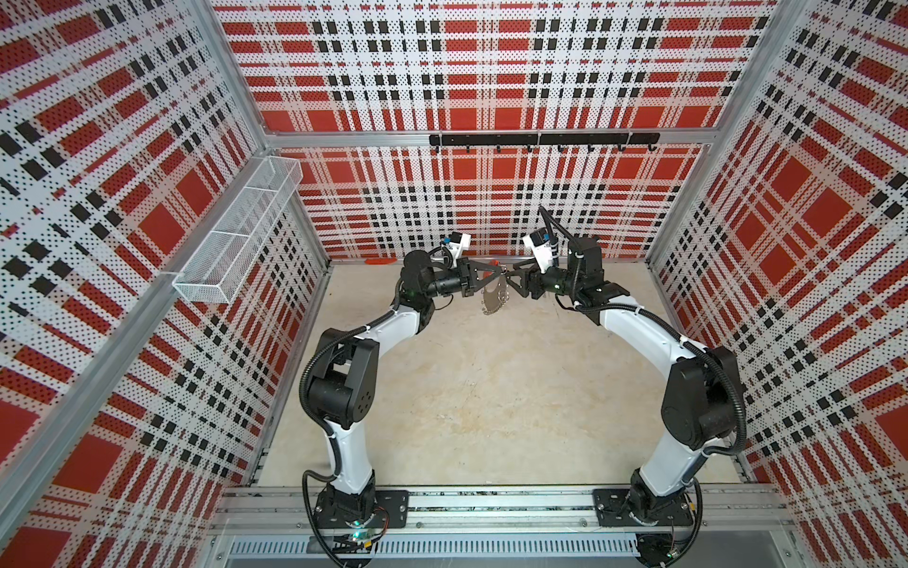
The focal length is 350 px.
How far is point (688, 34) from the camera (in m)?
0.762
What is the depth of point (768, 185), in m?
0.788
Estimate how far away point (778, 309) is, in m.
0.764
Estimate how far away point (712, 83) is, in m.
0.838
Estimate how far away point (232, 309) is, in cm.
81.6
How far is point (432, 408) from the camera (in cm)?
90.3
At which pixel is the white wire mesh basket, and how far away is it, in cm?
(215, 273), 69.8 cm
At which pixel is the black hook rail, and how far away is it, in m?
(622, 139), 0.905 m
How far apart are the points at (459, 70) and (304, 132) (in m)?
0.444
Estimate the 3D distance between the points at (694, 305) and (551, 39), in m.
0.834
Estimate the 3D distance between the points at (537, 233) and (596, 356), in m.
0.457
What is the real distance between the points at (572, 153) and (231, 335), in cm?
99.8
